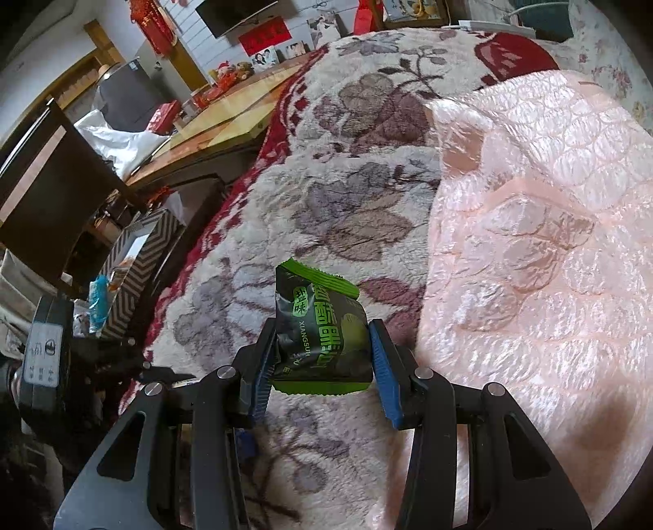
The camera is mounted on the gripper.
Is the spot at (169,396) farther from the camera than the pink quilted cover near (531,245), or is it the other way around? pink quilted cover near (531,245)
How far away from the viewer does the zigzag-patterned box near (139,261) sit? (in cm) Round it. 30
How much more distant from the viewpoint is the spot at (512,259) than the spot at (238,407)? (in cm) Round it. 4
